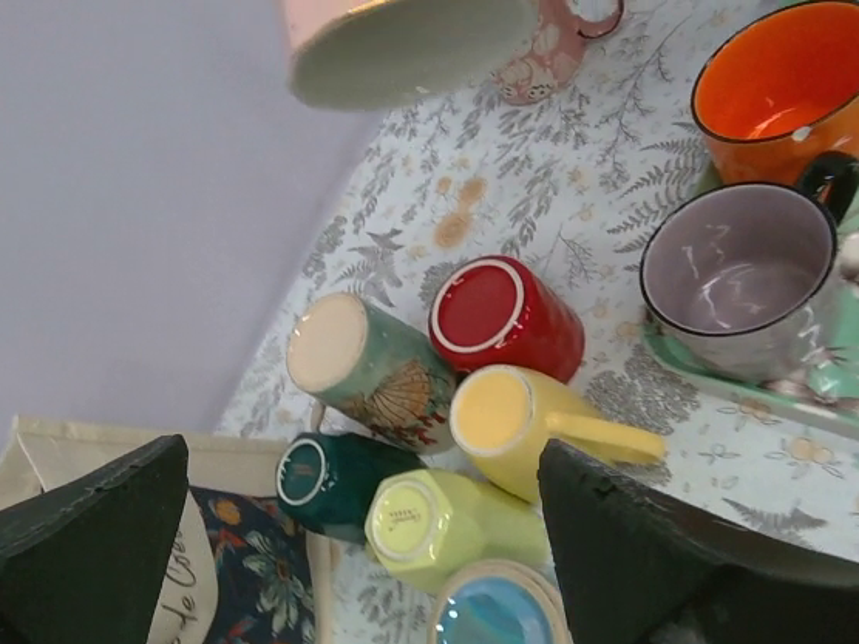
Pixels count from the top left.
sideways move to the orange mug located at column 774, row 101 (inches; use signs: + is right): +10.2
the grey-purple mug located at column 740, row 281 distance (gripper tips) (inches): 13.2
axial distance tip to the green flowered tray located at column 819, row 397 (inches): 5.1
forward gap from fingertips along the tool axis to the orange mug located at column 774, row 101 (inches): 11.7
